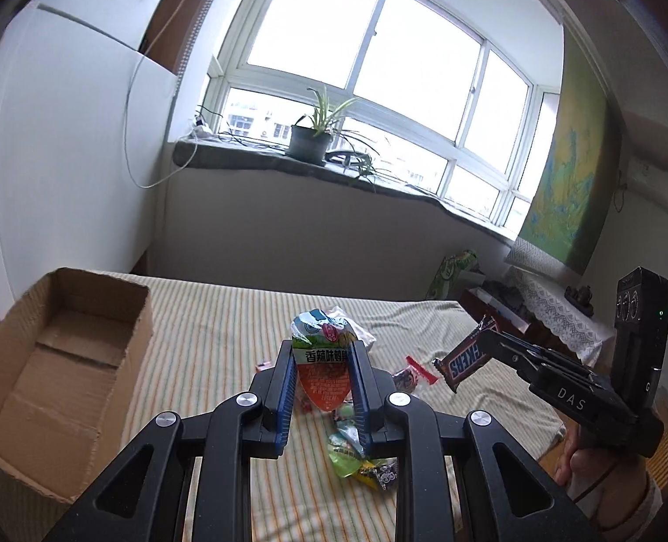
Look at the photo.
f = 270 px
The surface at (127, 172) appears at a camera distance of 42 centimeters.
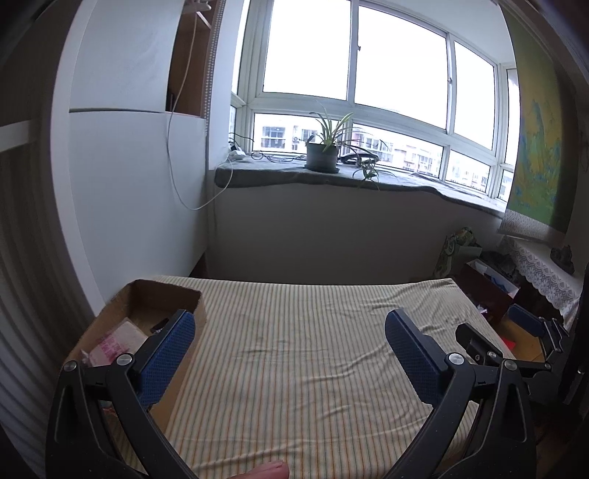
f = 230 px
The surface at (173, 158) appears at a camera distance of 52 centimeters.
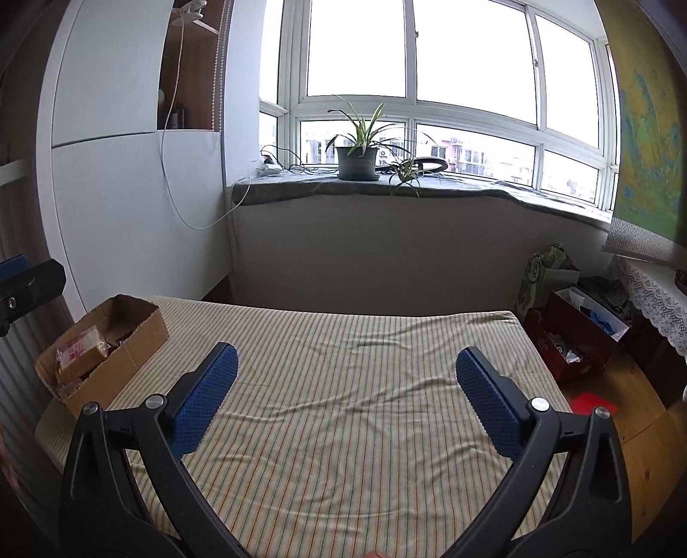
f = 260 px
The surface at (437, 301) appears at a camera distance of 89 centimeters.
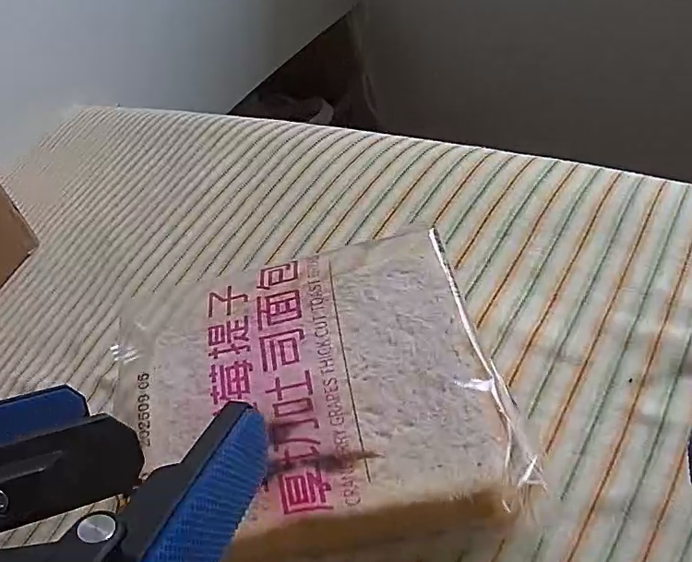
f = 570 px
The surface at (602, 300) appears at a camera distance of 17 centimeters.
